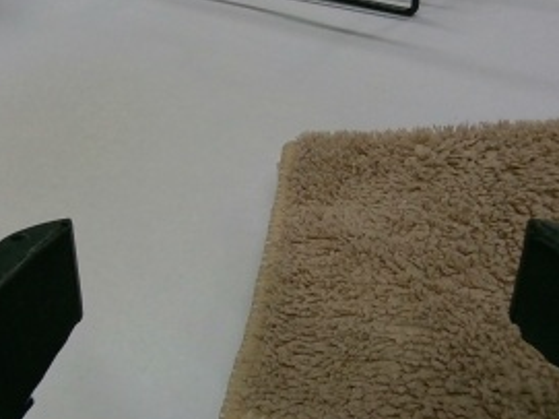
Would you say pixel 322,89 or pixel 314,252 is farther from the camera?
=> Pixel 322,89.
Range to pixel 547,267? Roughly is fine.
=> 8 cm.
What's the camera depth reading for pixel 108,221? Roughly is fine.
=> 20 cm.
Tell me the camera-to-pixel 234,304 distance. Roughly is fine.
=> 16 cm.
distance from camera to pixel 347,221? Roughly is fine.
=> 15 cm.
